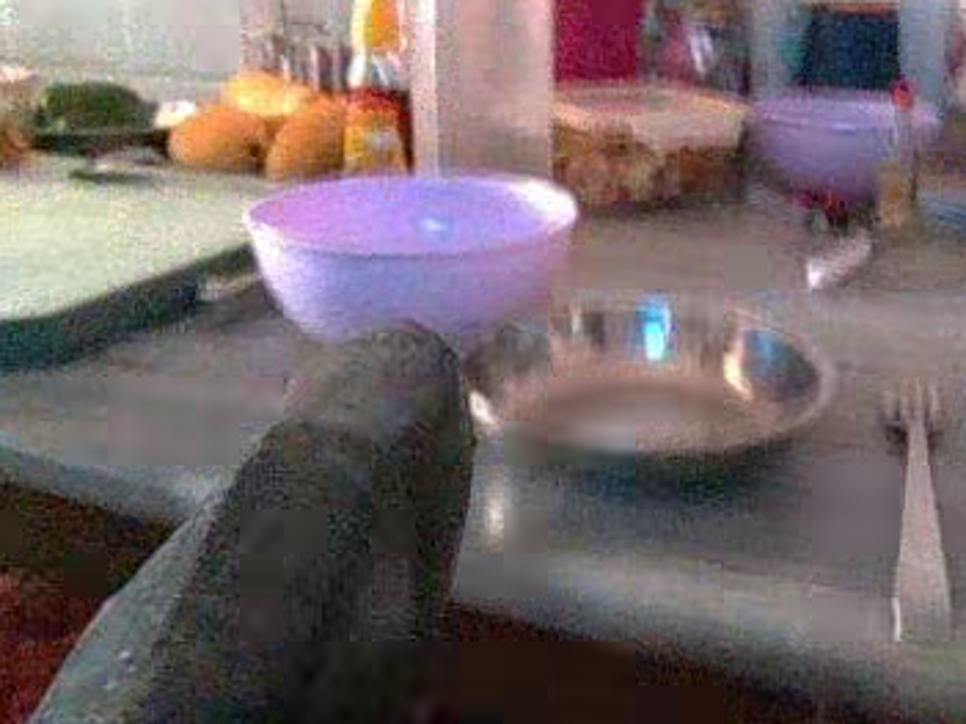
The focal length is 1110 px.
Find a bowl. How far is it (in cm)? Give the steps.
Pixel: (400, 276)
Endpoints: (260, 261), (562, 261)
Size in pixels = 562 - 260 = 302 px
Actual size ≈ 12.1 cm
Distance = focal length × actual size / size in pixels = 1110 × 12.1 / 302 = 44.5 cm
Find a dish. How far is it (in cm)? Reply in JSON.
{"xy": [620, 381], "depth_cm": 44.5}
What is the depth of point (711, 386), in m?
0.440
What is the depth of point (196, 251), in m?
0.553
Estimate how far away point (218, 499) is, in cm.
7.0
